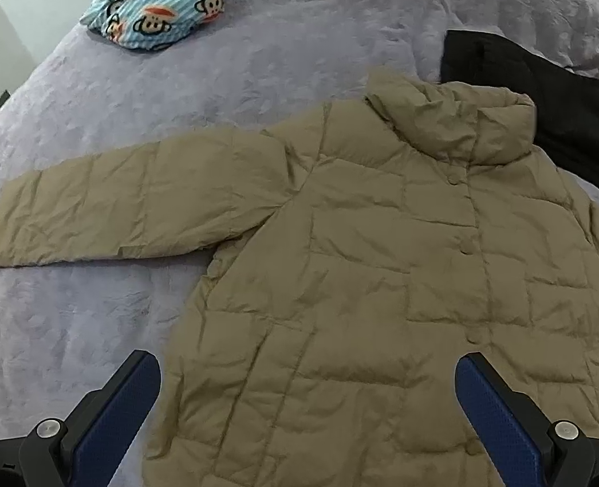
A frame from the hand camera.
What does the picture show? A tan quilted jacket is spread out on a soft, pale purple-grey surface, with gripper fingers in the lower corners.
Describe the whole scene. A tan quilted jacket with a high collar lies on a plush, pale purple-grey cover, one sleeve stretched out to the left. A blue striped item with cartoon faces is at the top left, and a piece of black fabric is at the top right. Two dark gripper fingers with blue pads reach in from the bottom corners.
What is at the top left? It is a blue striped fabric item with cartoon monkey faces on it.
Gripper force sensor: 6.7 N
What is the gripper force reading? The gripper force reading is 6.7 N.
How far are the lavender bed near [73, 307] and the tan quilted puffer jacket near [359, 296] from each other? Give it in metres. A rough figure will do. Around 0.31 meters, point to point.
